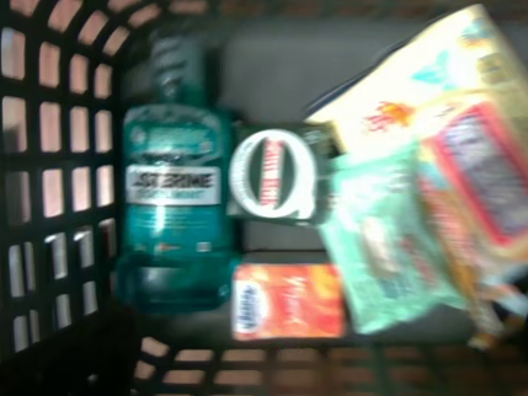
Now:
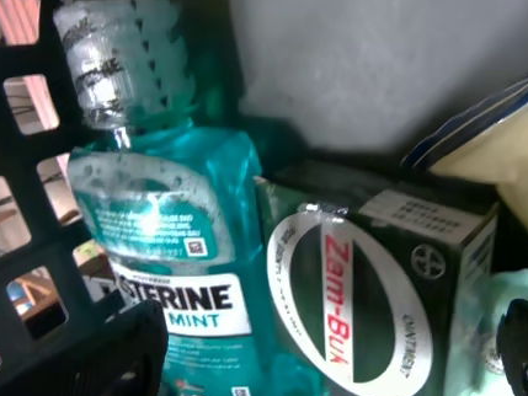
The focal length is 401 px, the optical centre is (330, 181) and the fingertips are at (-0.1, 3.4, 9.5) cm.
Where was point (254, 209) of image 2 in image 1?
[230, 138]
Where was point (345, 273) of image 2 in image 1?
[278, 154]
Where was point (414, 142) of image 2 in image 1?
[297, 116]
